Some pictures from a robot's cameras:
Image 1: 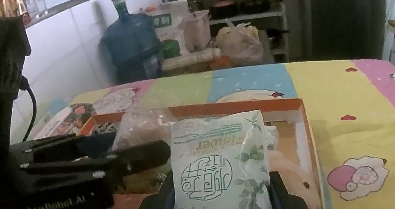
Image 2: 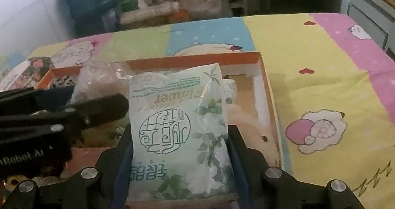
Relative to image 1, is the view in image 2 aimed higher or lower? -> Lower
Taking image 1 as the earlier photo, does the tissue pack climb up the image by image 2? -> Yes
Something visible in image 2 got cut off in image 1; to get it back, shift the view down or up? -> Down
